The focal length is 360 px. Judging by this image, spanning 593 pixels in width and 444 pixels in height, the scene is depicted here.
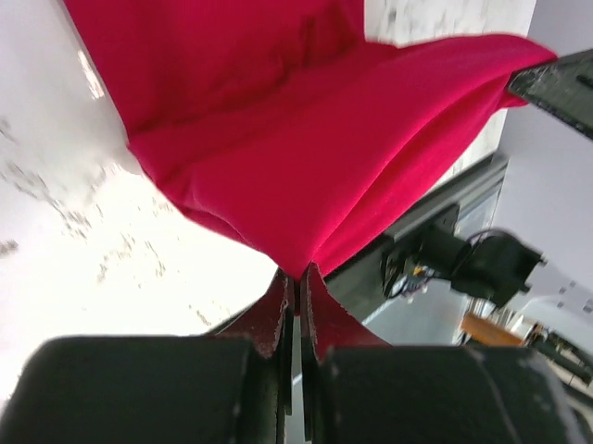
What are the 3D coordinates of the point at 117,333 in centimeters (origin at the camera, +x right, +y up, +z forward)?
(-13.0, -7.8, 25.5)

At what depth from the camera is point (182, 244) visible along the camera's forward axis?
263 mm

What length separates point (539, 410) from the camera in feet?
0.10

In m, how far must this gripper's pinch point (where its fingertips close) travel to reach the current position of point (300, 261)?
0.01

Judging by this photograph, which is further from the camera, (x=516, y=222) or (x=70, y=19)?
(x=516, y=222)

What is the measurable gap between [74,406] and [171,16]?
21.6cm

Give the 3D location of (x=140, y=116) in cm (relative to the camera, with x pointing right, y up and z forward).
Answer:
(-9.3, 6.2, 20.7)

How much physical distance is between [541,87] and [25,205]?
0.30 meters

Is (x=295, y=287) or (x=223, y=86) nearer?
(x=295, y=287)

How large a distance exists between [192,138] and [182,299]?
0.13m

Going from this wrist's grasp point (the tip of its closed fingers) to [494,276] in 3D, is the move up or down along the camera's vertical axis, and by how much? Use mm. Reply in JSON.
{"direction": "down", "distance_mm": 46}

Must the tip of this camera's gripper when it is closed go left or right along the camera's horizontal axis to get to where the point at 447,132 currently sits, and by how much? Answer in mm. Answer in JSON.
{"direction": "right", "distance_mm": 92}

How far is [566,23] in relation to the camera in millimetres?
554

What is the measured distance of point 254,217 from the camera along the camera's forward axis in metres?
0.16

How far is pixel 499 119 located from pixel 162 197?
576 mm

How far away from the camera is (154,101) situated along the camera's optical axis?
0.21 metres

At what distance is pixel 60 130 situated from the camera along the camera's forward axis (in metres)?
0.19

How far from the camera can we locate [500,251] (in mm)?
459

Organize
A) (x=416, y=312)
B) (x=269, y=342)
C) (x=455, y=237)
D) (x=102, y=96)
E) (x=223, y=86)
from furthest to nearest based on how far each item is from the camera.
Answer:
(x=416, y=312) > (x=455, y=237) > (x=223, y=86) > (x=102, y=96) > (x=269, y=342)

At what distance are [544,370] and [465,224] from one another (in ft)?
2.26

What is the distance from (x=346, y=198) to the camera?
160mm

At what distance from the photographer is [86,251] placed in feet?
0.71

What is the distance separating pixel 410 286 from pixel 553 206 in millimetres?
350

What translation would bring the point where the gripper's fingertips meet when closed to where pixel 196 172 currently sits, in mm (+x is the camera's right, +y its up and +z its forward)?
(-55, 46, 47)

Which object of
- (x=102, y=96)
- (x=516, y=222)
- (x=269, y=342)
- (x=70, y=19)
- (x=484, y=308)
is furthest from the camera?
(x=484, y=308)

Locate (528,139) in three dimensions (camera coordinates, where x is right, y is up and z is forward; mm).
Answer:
(418, 156, 664)

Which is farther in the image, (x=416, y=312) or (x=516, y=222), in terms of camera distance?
(x=516, y=222)
